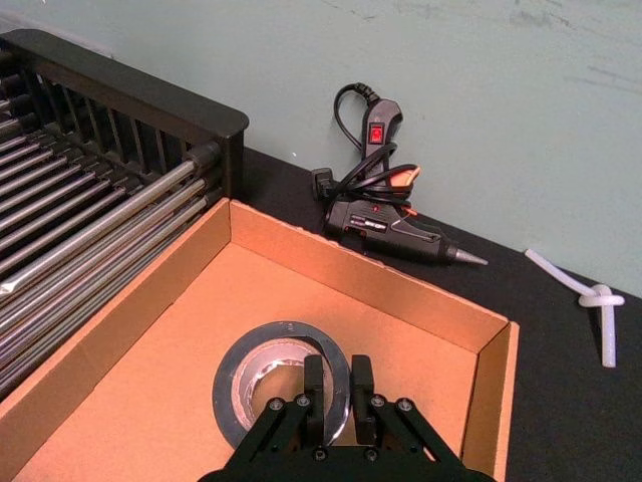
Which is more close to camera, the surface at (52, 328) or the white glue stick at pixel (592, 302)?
the surface at (52, 328)

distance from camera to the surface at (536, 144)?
26.8 centimetres

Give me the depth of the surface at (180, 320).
24.2 centimetres

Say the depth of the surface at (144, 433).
19.5 centimetres

